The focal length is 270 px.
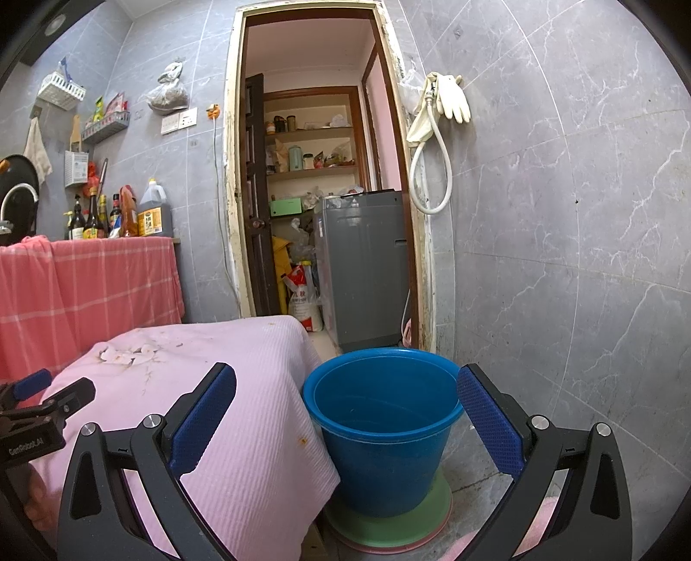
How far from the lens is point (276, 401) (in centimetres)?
26.5

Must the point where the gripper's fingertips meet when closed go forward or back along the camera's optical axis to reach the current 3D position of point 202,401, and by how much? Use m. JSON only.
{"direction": "back", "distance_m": 0.052}

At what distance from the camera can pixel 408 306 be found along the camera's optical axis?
140.2cm

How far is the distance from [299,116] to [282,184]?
690 millimetres

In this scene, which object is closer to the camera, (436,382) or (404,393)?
(436,382)

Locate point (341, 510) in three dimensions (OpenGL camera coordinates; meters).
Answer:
(-0.002, -0.433, -0.381)

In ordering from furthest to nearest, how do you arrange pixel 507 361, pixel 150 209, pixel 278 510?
1. pixel 150 209
2. pixel 507 361
3. pixel 278 510

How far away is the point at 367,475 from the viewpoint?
324mm

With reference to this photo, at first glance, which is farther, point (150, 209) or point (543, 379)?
point (150, 209)

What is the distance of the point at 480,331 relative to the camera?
2.785ft

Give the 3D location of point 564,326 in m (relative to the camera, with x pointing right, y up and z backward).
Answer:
(0.519, -0.091, -0.456)

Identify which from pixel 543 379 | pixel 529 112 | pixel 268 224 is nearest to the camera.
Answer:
pixel 529 112

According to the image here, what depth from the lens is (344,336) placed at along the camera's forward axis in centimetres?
140.0

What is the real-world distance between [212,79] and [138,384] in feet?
3.803

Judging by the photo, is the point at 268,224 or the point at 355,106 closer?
the point at 268,224

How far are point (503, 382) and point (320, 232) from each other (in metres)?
1.137

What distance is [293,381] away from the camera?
0.324 meters

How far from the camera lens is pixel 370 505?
0.354 m

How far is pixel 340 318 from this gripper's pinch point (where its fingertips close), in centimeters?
125.3

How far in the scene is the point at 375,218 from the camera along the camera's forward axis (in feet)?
4.339

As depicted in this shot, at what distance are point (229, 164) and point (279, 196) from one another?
1.287 meters

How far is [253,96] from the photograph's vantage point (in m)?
1.505

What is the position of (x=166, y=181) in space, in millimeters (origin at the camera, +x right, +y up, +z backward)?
(-690, 415, -812)

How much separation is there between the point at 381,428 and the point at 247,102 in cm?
208.7

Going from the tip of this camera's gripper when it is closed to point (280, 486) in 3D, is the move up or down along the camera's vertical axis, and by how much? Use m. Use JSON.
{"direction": "down", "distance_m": 0.154}

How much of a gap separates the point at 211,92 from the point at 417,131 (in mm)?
841

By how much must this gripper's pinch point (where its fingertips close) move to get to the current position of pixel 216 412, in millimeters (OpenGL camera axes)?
(-49, -11, 44)
